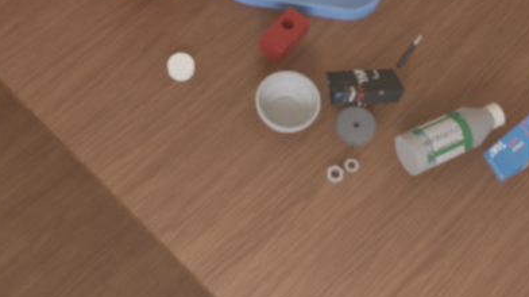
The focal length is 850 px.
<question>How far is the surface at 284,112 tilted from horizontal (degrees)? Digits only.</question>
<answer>0</answer>
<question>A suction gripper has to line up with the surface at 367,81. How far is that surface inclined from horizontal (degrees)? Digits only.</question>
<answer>39</answer>
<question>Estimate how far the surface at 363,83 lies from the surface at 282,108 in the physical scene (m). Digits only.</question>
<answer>0.110</answer>
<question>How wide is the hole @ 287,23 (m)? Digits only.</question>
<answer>0.017</answer>
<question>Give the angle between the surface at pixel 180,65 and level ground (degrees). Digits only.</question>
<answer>0</answer>
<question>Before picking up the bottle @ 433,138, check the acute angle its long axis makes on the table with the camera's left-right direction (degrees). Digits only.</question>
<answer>26</answer>
